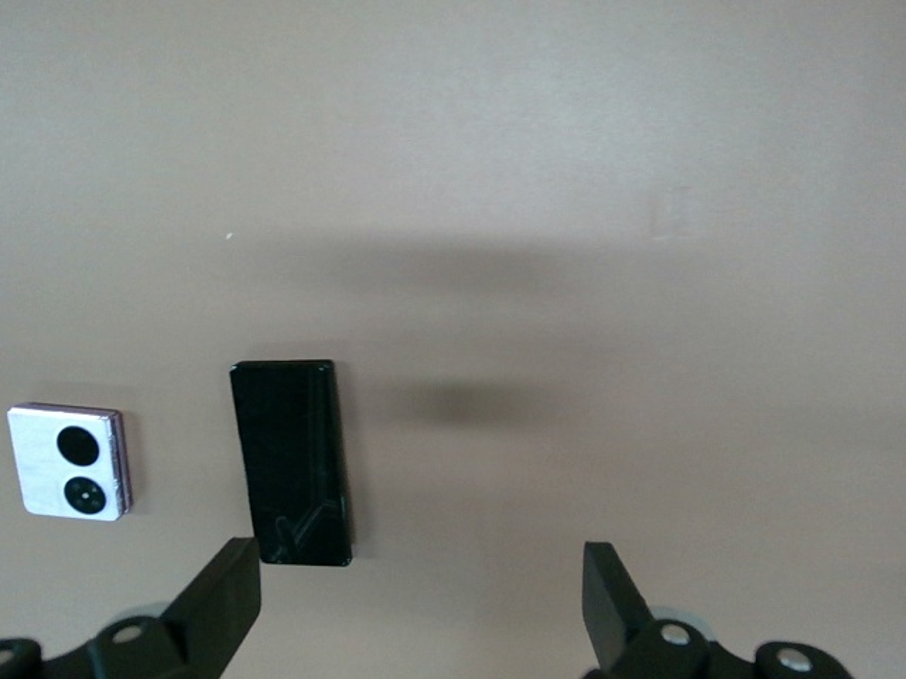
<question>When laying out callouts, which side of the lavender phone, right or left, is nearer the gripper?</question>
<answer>right</answer>
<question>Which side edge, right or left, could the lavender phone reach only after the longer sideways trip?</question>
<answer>right</answer>
